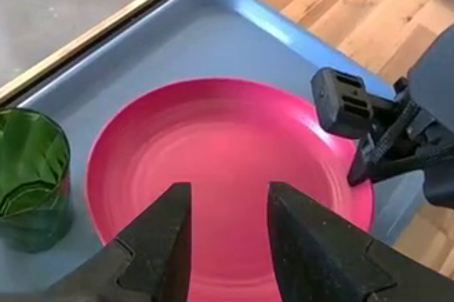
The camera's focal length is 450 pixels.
Prompt: In the direction the gripper is pointing, how far off is the cup at pixel 4,162?
A. 76.2 cm B. 23.0 cm C. 41.9 cm D. 12.7 cm
Response: B

Prompt: How far are the pincers' tips from the pink-red plate at pixel 220,134?
A. 35.5 cm B. 65.7 cm
Response: A

Prompt: Does the end effector have to travel left to line up with the cup at pixel 4,162?
A. No B. Yes
Response: B

